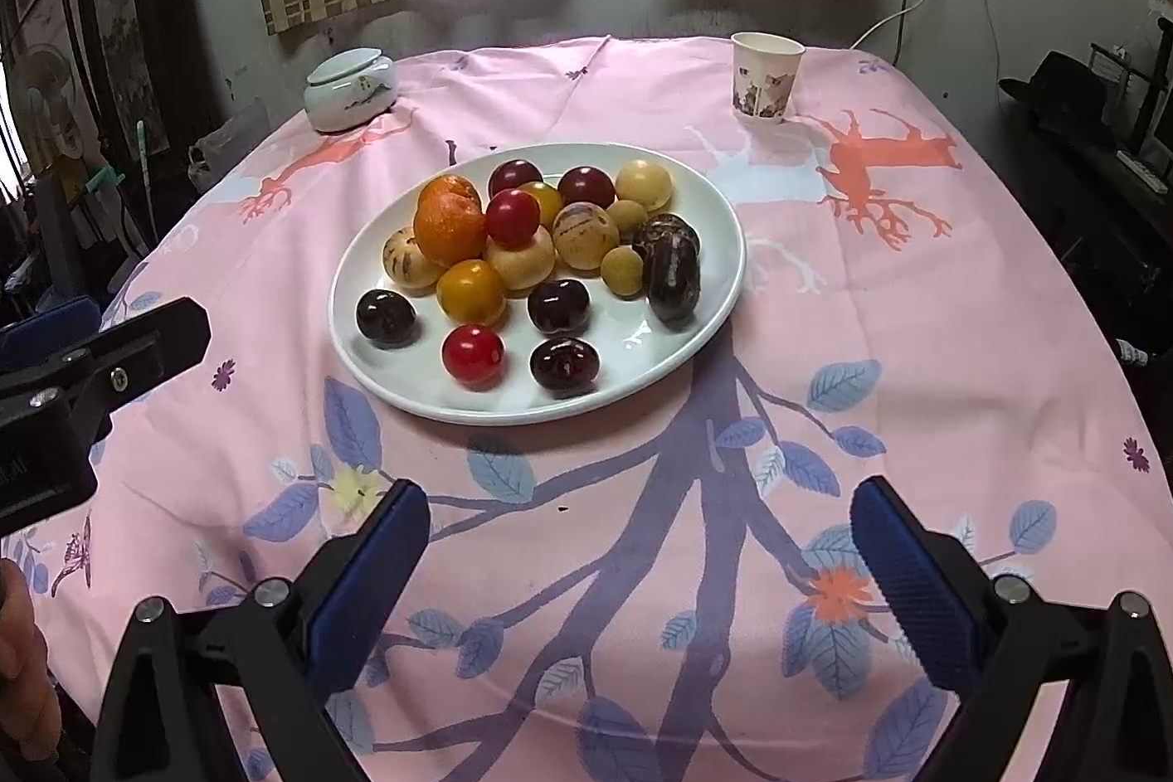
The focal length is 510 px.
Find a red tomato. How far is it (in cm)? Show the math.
Location: (472, 352)
Opposite edges: (469, 384), (476, 325)
Size in pixels = sqrt((476 - 469)**2 + (384 - 325)**2) = 59 px
Physical size ~ 3.0 cm
Depth = focal length * physical size / size in pixels = 510 * 3.0 / 59 = 25.9 cm
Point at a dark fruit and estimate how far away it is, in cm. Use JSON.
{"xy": [384, 315], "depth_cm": 25.7}
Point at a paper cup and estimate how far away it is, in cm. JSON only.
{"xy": [766, 60], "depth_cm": 41.1}
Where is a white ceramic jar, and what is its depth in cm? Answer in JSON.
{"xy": [357, 83], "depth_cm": 50.8}
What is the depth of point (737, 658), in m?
0.168
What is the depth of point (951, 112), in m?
1.042
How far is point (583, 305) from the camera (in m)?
0.270
